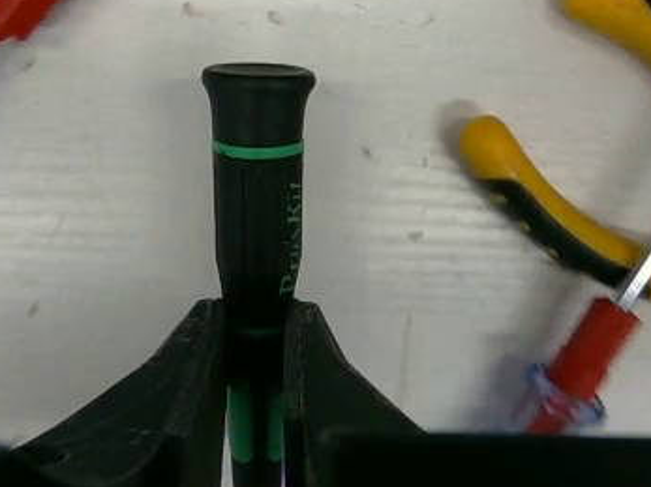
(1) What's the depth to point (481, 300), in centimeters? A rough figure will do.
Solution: The camera is 18 cm from point (481, 300).
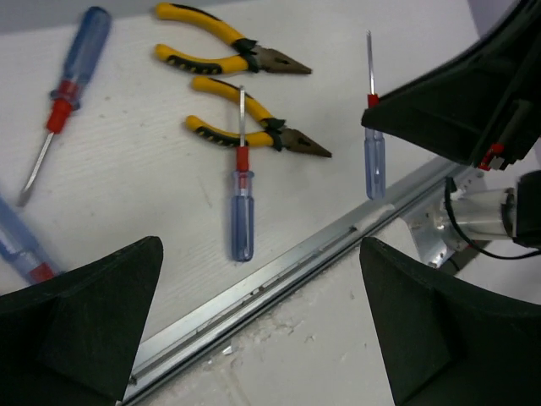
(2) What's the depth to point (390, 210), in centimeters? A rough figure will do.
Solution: The camera is 42 cm from point (390, 210).
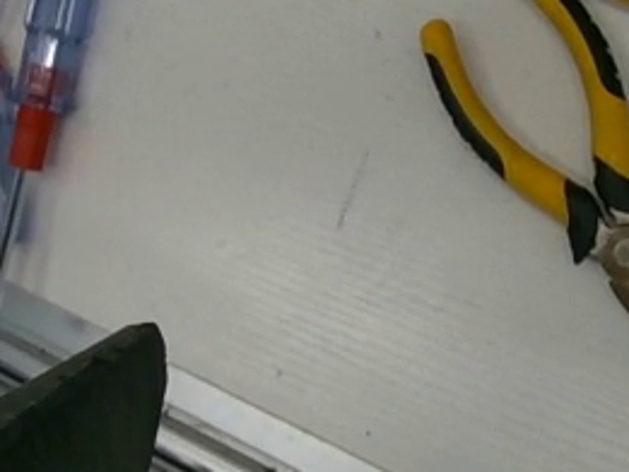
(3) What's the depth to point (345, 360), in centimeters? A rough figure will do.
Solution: The camera is 34 cm from point (345, 360).
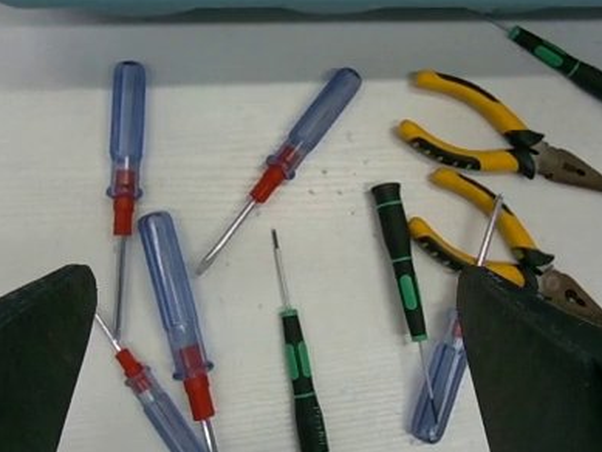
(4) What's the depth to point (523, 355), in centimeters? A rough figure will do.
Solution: The camera is 11 cm from point (523, 355).
